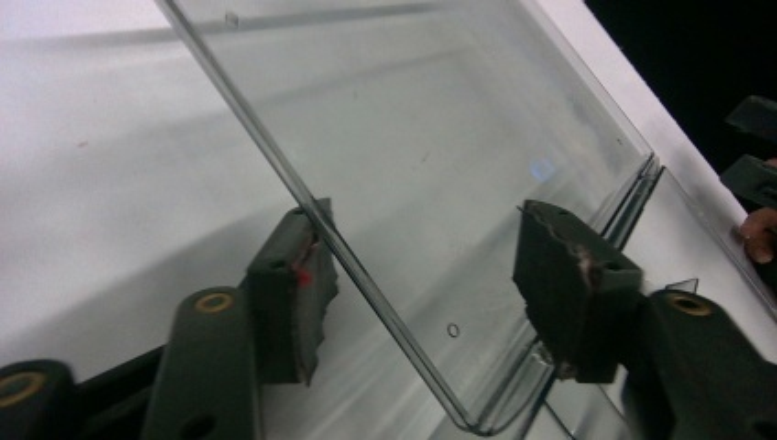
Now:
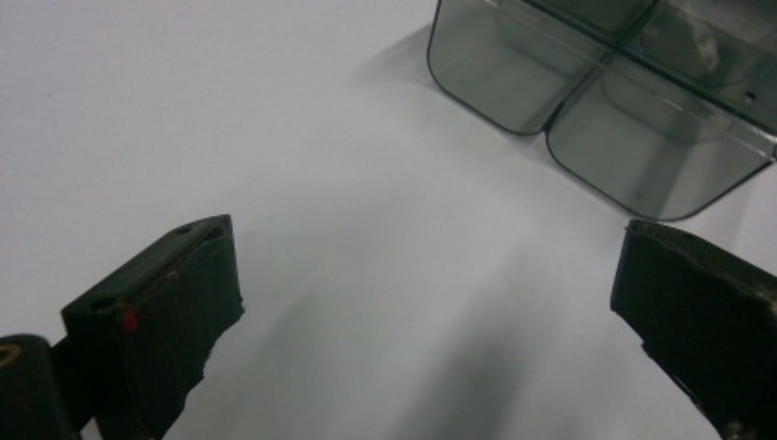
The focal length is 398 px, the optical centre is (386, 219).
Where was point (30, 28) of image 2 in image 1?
out of view
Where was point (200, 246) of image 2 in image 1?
on the gripper
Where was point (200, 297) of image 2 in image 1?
on the gripper
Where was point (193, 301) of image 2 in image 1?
on the gripper
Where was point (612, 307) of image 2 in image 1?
on the gripper
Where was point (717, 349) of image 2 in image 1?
on the gripper
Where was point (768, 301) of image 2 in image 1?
on the gripper
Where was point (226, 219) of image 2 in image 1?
on the gripper
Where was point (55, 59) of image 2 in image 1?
out of view
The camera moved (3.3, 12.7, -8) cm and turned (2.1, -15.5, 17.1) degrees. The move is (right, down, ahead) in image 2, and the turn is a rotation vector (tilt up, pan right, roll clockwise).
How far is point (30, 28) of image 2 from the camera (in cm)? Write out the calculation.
In image 1: out of view, so can't triangulate
Depth ≈ 15.9 cm
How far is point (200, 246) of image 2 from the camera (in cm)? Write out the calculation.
In image 1: it moves with the camera, so can't triangulate
Depth ≈ 7.5 cm
